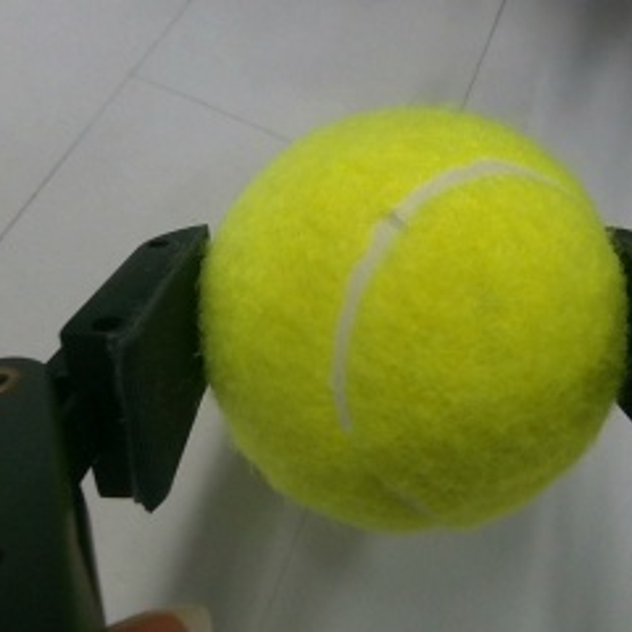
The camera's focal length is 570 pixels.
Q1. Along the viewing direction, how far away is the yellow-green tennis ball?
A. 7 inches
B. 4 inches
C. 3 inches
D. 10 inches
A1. C. 3 inches

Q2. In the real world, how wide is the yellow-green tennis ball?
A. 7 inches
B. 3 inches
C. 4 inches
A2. B. 3 inches

